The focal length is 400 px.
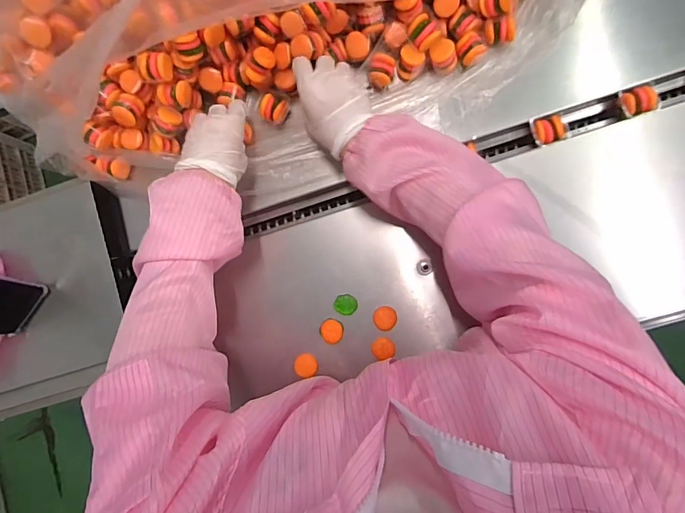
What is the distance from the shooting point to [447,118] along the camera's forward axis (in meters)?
0.49

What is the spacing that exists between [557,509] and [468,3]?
1.638 ft

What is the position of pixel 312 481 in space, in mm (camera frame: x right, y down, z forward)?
(-20, 152, 269)

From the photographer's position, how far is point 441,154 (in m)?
0.43

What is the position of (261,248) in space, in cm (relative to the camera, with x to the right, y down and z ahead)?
(-10.4, -1.0, 51.2)

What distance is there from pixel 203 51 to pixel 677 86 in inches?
22.62

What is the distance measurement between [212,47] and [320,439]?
1.418ft

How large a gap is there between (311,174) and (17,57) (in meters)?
0.37

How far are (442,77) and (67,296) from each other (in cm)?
57.3

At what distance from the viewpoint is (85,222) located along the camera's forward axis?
0.54 meters

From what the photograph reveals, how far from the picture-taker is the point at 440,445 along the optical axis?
0.718 ft

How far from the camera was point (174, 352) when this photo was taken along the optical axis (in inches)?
14.52

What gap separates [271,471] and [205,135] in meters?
0.34

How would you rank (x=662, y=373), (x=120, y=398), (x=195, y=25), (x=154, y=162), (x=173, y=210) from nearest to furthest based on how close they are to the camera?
(x=662, y=373)
(x=120, y=398)
(x=173, y=210)
(x=195, y=25)
(x=154, y=162)

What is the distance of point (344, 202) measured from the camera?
21.22 inches

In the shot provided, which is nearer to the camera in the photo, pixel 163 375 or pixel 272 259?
pixel 163 375

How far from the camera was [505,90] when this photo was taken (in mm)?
474

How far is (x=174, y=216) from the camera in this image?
1.279ft

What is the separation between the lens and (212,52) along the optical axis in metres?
0.47

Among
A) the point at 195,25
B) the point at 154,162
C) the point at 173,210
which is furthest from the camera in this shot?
the point at 154,162

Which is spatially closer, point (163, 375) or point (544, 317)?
point (544, 317)

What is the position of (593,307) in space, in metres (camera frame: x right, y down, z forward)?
(0.179, 0.037, 0.284)

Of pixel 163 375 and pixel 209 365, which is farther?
pixel 209 365
